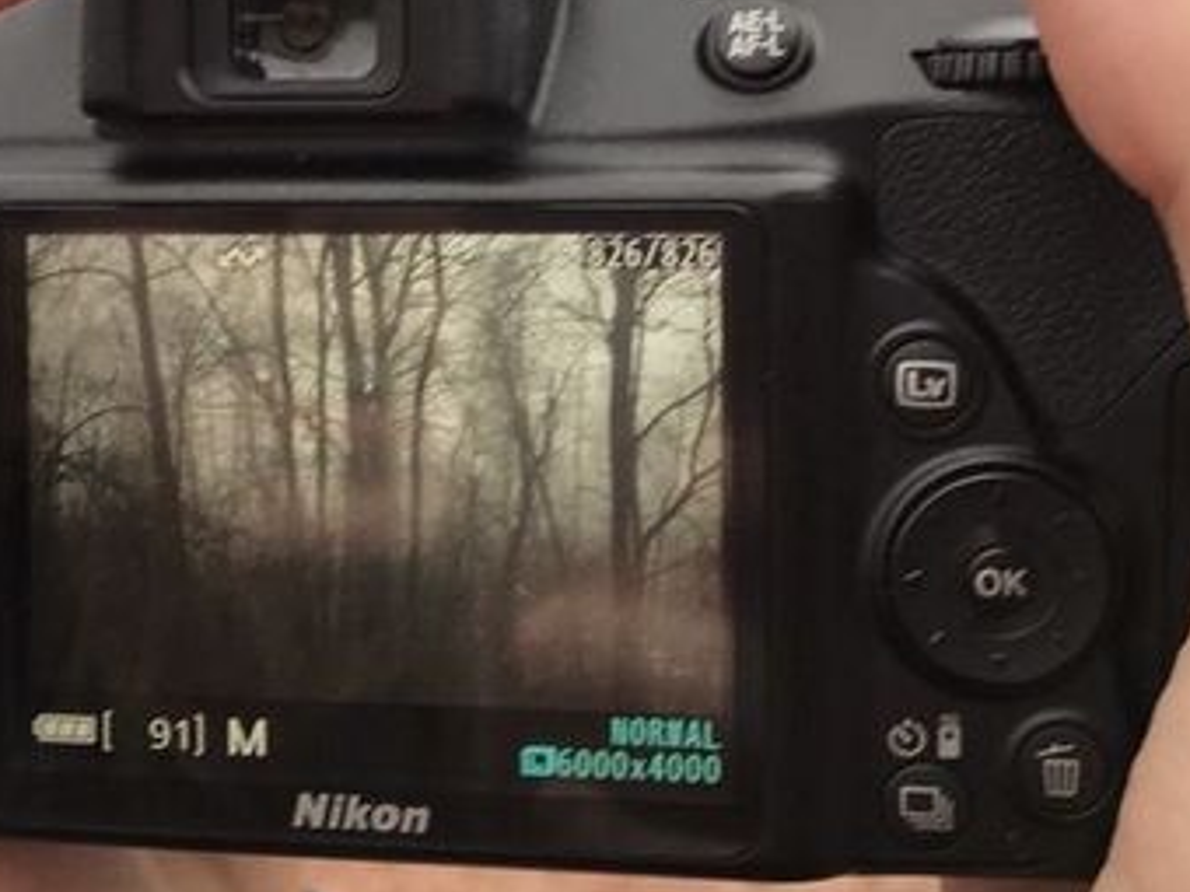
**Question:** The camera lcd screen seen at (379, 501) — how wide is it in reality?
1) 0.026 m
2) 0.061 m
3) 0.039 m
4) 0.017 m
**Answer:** 2) 0.061 m

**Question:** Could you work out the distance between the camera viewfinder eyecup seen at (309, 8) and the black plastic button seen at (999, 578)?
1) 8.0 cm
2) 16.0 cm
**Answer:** 1) 8.0 cm

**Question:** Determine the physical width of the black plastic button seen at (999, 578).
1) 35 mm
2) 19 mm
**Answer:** 2) 19 mm

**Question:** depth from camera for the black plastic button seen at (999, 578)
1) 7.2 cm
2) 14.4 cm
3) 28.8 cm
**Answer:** 3) 28.8 cm

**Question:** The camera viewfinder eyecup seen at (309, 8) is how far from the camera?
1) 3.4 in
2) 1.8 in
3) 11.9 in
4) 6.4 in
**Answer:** 3) 11.9 in

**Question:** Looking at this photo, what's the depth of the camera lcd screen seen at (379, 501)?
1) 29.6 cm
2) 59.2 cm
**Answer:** 1) 29.6 cm

